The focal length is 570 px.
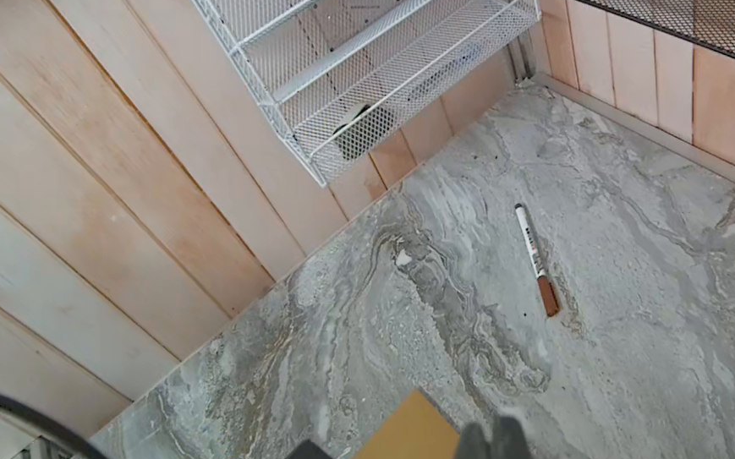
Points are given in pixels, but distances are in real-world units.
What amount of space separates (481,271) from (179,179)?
338 millimetres

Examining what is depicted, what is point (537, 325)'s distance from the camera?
564 millimetres

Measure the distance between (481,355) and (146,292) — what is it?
37.9 cm

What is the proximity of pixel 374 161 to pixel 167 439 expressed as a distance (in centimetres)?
35.7

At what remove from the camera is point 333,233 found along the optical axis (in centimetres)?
78.7

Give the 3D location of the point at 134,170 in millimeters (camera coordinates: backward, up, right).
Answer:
(-647, 64, -228)

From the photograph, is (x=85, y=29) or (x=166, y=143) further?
(x=166, y=143)

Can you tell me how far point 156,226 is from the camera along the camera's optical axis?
0.682m

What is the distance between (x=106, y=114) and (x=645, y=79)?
590 millimetres

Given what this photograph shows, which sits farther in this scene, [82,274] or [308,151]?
[82,274]

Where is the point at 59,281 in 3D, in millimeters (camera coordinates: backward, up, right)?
(-669, -40, -296)

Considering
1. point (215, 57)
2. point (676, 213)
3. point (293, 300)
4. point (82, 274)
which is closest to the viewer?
point (676, 213)

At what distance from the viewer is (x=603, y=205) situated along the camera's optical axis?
2.003 ft

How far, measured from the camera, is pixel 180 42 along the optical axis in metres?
0.602

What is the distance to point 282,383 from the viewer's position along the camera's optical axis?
0.670 m

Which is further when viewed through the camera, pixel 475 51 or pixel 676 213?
pixel 475 51

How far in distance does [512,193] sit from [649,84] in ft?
0.706

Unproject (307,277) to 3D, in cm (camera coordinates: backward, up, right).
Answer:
(-74.9, -4.9, -6.5)

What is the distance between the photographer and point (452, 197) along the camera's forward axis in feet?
2.369

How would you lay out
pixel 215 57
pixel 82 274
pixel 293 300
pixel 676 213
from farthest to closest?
pixel 293 300
pixel 82 274
pixel 215 57
pixel 676 213

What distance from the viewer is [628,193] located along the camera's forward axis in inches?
23.84

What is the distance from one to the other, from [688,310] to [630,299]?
55 mm

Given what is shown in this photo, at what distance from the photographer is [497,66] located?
0.776 metres
